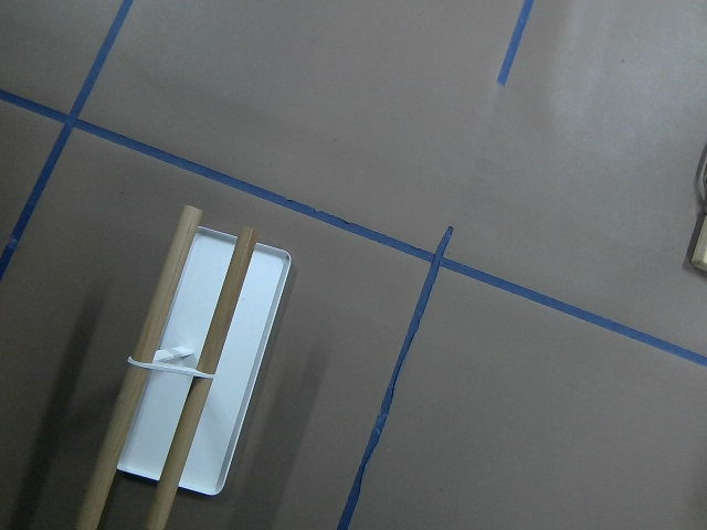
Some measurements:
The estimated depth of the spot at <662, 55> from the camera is 22.6 inches.
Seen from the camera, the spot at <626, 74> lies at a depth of 22.4 inches.
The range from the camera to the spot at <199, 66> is 21.3 inches.
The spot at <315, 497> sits 19.4 inches from the camera.
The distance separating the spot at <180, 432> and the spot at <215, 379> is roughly 4.2 inches.
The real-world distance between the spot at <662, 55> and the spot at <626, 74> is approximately 1.9 inches.
